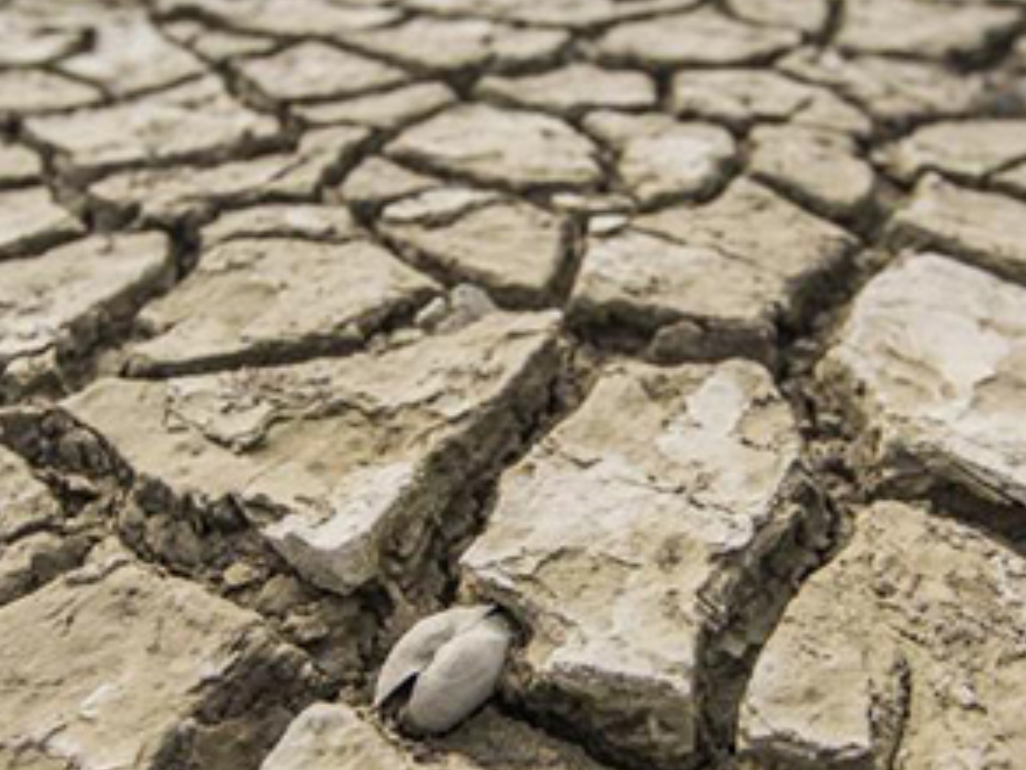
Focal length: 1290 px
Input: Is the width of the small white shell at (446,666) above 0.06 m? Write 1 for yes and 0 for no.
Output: 0
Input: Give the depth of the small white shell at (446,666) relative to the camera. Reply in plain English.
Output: Estimated at 0.521 m.
